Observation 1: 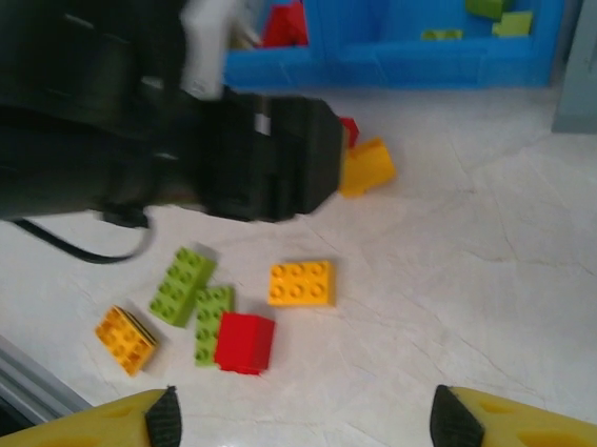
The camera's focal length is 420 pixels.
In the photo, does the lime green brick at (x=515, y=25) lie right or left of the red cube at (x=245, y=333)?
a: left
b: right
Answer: b
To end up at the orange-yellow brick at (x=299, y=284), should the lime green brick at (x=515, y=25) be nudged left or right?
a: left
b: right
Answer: a
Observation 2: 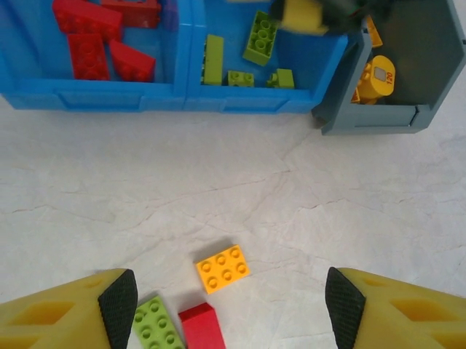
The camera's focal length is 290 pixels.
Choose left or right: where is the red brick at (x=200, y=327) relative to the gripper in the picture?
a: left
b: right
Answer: a
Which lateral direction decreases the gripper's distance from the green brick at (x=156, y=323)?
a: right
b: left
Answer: b
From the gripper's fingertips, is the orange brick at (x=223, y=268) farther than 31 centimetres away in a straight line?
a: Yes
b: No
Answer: b
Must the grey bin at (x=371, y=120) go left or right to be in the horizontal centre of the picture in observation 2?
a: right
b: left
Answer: b
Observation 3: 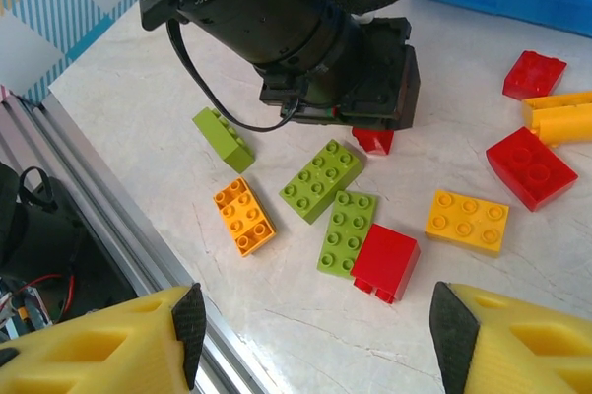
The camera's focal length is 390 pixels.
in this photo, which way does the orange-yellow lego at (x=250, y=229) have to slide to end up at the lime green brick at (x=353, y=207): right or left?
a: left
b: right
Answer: b
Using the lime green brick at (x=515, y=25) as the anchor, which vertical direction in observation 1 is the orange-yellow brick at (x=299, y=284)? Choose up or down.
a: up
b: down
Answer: b
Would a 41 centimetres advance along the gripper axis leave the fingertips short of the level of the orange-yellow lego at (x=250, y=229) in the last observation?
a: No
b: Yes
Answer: a
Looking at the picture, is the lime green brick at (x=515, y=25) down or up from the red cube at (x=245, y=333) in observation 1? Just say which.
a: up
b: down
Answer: a
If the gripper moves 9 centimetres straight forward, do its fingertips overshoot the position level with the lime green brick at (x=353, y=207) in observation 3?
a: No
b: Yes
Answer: a
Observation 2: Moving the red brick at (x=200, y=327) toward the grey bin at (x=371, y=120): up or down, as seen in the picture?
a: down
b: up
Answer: b
